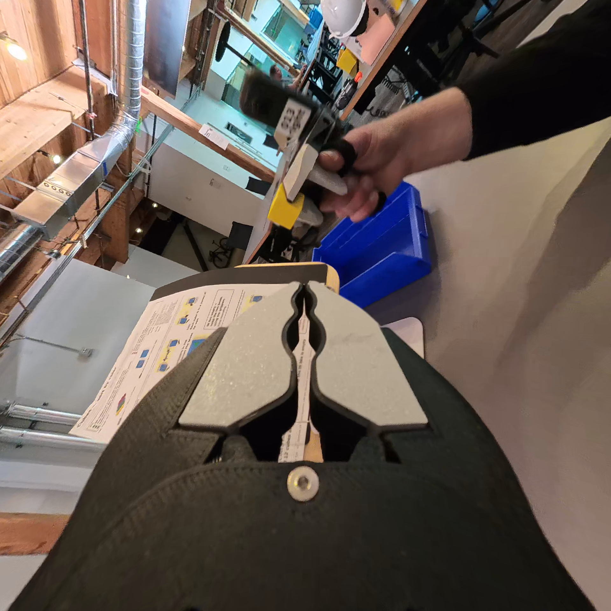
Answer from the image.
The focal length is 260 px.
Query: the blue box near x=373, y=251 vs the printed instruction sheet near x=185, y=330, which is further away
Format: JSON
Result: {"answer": "blue box"}
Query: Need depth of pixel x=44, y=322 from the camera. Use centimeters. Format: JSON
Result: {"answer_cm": 358.0}
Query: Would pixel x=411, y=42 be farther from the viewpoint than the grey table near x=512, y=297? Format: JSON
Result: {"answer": true}
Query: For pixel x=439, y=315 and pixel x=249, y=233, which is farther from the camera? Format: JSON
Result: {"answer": "pixel x=249, y=233"}
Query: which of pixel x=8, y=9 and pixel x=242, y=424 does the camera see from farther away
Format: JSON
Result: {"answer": "pixel x=8, y=9"}
